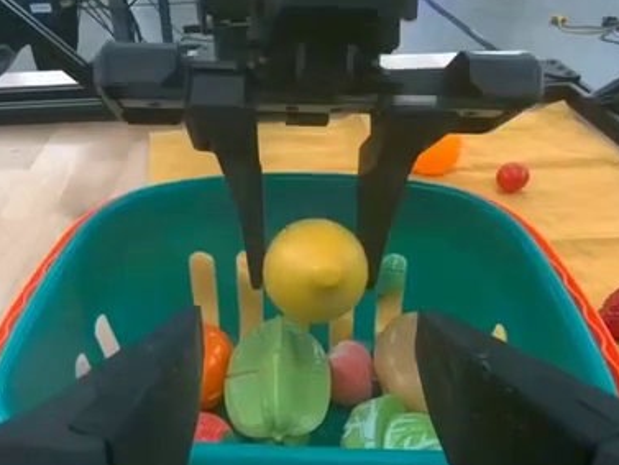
How wide does the hand have to open to take the yellow fruit @ (x=316, y=267)? Use a full sentence. The real width of the yellow fruit @ (x=316, y=267) is roughly 1.6 inches.
Of the yellow fruit @ (x=316, y=267) and the small red round fruit @ (x=513, y=174), which is a longer way from the camera? Use a full sentence. Seen from the camera, of the yellow fruit @ (x=316, y=267) and the small red round fruit @ (x=513, y=174) the further one is the small red round fruit.
